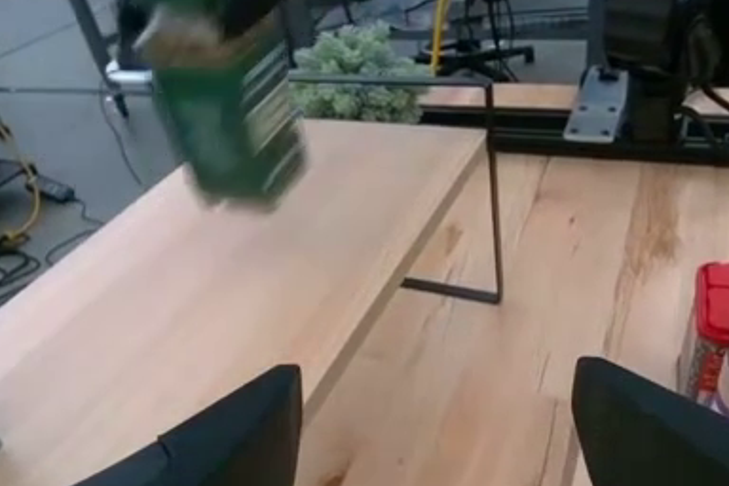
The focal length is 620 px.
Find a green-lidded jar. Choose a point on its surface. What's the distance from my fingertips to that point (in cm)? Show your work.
Where the fingertips would meet: pixel (442, 396), depth ~ 11.0 cm
Green-lidded jar: pixel (221, 93), depth ~ 24.4 cm
Ahead = object depth - fingertip depth = 24.4 - 11.0 = 13.4 cm
Right of the fingertips ~ -7.5 cm
Down from the fingertips ~ -9.7 cm
Total distance = sqrt(ahead**2 + right**2 + down**2) = sqrt(13.4**2 + (-7.5)**2 + (-9.7)**2) = 18.2 cm
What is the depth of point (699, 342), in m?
0.335
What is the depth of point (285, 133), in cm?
27.8
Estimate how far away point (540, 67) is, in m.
2.555
